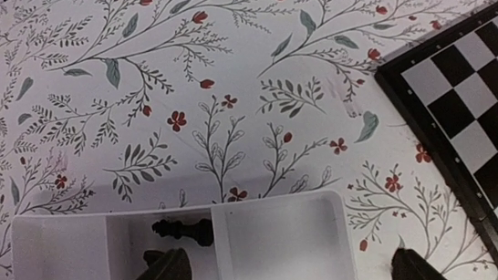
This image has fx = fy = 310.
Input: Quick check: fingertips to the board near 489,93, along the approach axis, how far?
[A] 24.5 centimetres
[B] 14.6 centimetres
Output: [B] 14.6 centimetres
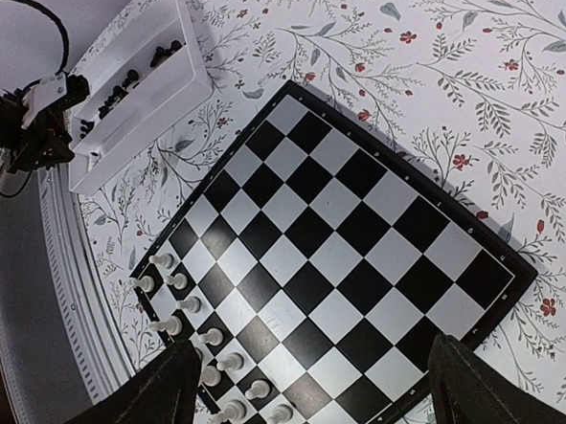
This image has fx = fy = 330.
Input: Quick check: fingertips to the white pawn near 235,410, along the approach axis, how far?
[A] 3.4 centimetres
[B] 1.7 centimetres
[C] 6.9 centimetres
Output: [C] 6.9 centimetres
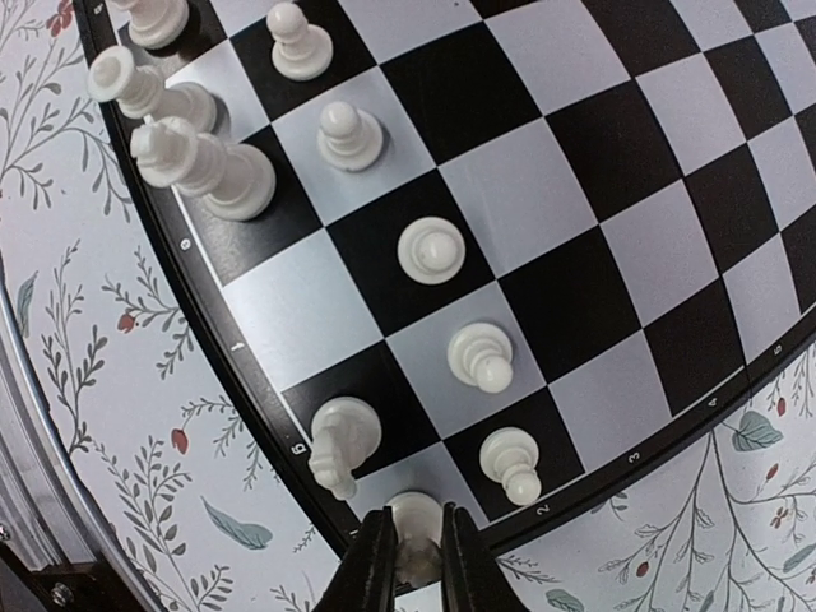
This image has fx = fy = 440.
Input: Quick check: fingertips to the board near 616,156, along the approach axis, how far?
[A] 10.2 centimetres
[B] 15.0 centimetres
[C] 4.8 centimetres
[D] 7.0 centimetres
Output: [C] 4.8 centimetres
